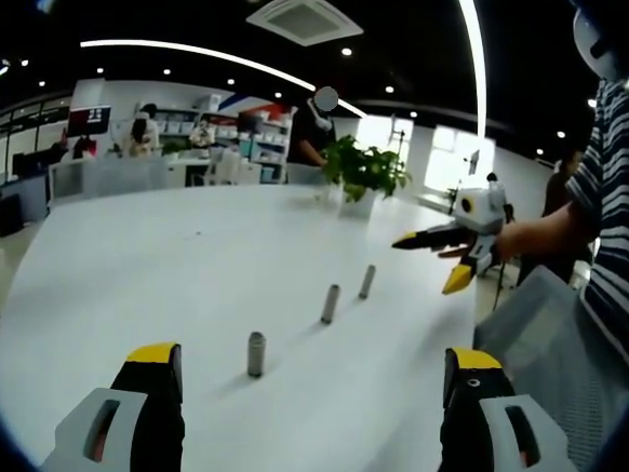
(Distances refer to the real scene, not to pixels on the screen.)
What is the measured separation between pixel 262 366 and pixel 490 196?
369 millimetres

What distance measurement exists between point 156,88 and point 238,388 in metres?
5.55

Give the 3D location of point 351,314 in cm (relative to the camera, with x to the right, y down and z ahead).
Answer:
(5.5, 11.6, 32.0)

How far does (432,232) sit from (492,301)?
2420 mm

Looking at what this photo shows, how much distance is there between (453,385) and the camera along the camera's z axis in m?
0.07

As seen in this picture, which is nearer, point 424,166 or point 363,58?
point 363,58

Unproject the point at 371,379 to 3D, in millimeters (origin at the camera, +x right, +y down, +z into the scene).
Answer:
(61, 156, 209)

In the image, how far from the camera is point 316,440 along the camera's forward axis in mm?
136

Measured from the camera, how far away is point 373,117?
192.27 inches

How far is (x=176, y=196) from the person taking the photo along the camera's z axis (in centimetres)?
82.9

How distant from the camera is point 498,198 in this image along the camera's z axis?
25.1 centimetres

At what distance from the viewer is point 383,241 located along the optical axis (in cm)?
68.7

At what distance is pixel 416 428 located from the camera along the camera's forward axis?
0.15 meters

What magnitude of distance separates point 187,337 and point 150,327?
2.10 inches

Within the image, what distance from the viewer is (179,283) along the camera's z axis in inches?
12.21

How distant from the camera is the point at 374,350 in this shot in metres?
0.25

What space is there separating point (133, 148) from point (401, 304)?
8.161ft

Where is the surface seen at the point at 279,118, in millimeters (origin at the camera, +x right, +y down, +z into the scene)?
(-878, -2928, 5124)

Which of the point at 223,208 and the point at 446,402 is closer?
the point at 446,402

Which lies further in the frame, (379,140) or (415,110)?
(379,140)

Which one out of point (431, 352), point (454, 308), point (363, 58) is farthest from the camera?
point (363, 58)

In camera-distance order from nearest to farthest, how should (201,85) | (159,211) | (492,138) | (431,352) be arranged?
(431,352), (159,211), (492,138), (201,85)

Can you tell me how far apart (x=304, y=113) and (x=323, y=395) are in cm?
158.0
